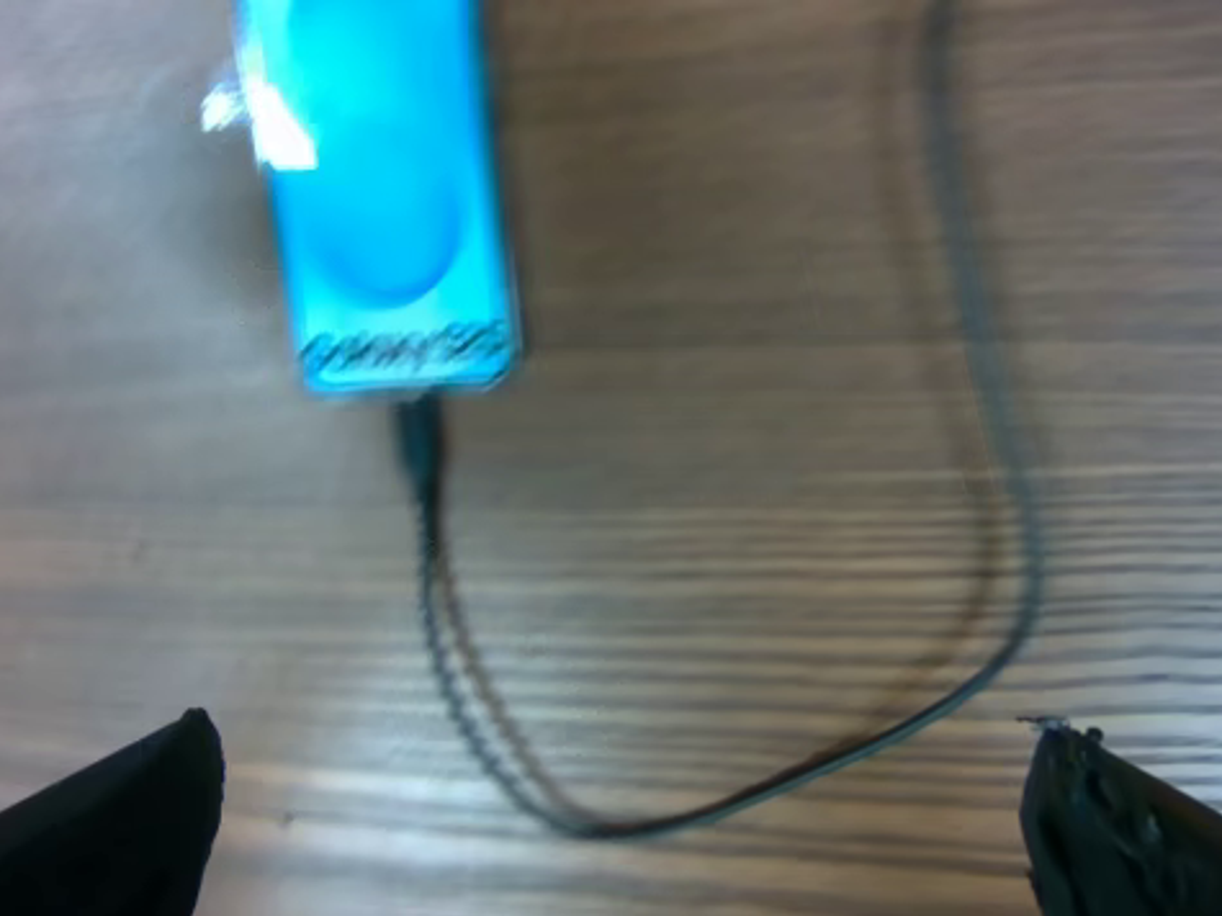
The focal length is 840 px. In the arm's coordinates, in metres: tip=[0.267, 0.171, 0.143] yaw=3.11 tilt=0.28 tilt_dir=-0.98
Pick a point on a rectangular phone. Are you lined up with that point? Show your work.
Rectangular phone: at (361, 68)
Where the gripper would land: (715, 476)
Error right in the image ≈ -0.101 m
Error up in the image ≈ 0.113 m
Image right, in the arm's axes = (cos(yaw), sin(yaw)) = (cos(3.11), sin(3.11)) = (-1.000, 0.032)
Image up, in the arm's axes = (-sin(yaw), cos(yaw)) = (-0.032, -1.000)
Move = error right × image right + error up × image up = -0.101 × (-1.000, 0.032) + 0.113 × (-0.032, -1.000) = (0.097, -0.116) m
New position = tip + move = (0.267, 0.171) + (0.097, -0.116) = (0.364, 0.055) m
Length of the move = √(0.097² + (-0.116)²) = 0.151 m
Lined up (within 0.02 m)? 0.151 ≥ 0.02, so no
